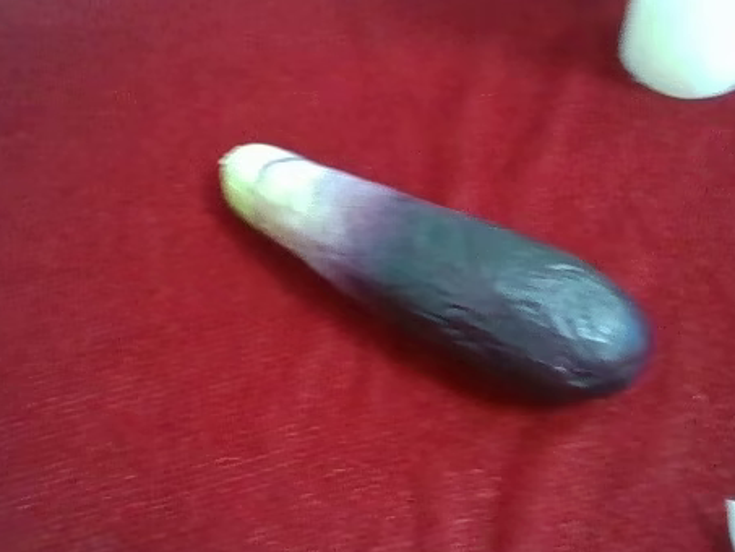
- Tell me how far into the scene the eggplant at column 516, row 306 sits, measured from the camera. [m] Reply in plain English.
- The camera is 0.282 m from the eggplant.
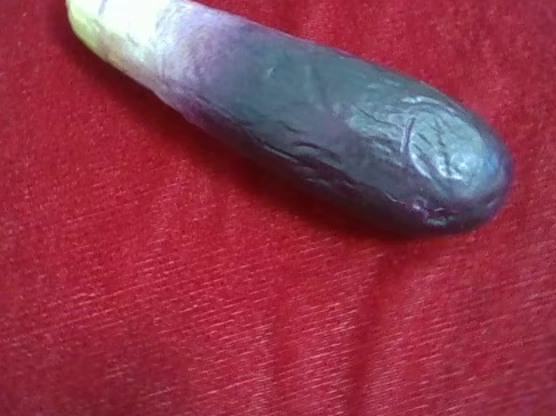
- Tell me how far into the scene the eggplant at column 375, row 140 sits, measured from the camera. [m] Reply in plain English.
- The camera is 0.219 m from the eggplant.
